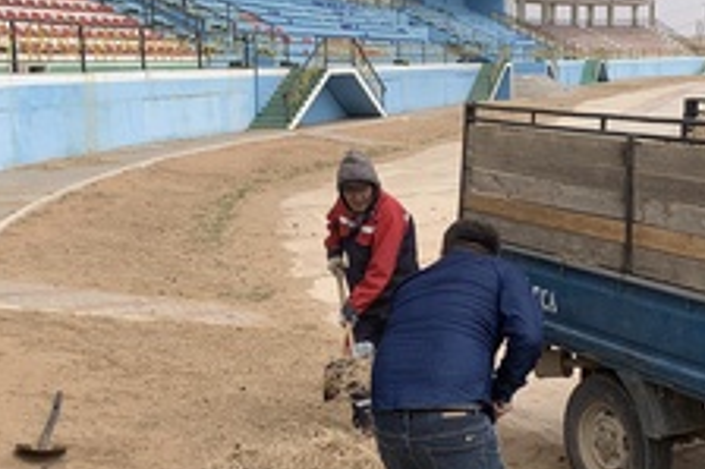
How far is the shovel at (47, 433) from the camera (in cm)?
661.7
